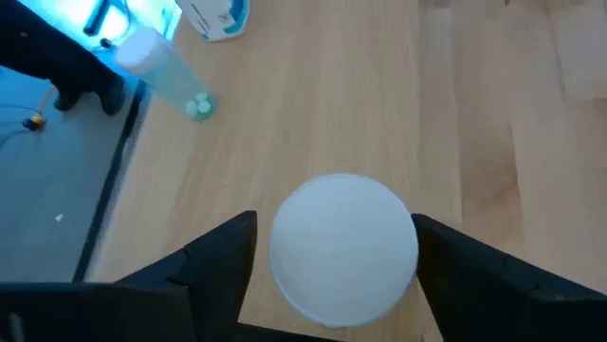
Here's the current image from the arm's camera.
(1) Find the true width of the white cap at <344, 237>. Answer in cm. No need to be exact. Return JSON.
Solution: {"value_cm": 4}
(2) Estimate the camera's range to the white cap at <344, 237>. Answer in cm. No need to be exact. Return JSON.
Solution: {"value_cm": 9}
